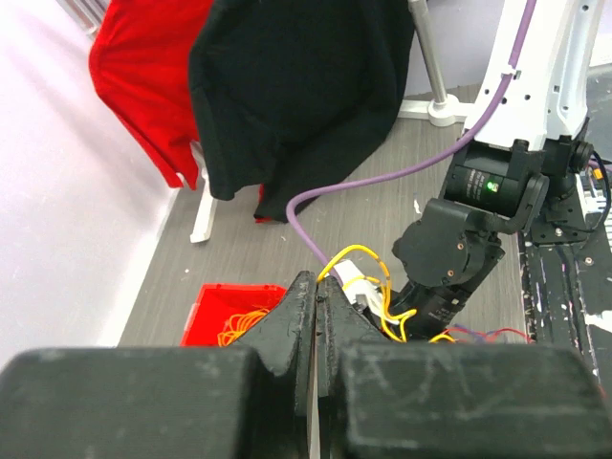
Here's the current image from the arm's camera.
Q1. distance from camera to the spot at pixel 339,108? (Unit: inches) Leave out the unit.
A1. 29.3

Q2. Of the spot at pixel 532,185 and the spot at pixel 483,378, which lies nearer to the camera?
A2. spot at pixel 483,378

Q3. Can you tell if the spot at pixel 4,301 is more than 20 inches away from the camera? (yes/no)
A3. Yes.

